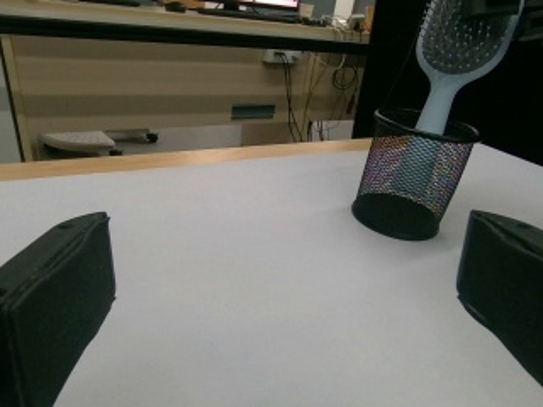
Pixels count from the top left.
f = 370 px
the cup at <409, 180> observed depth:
31.5 cm.
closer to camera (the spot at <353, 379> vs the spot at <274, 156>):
The spot at <353, 379>.
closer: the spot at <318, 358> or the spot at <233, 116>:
The spot at <318, 358>.
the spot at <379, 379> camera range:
19.9 cm.
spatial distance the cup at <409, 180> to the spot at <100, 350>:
25.9 cm.
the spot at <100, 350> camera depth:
18.3 cm.
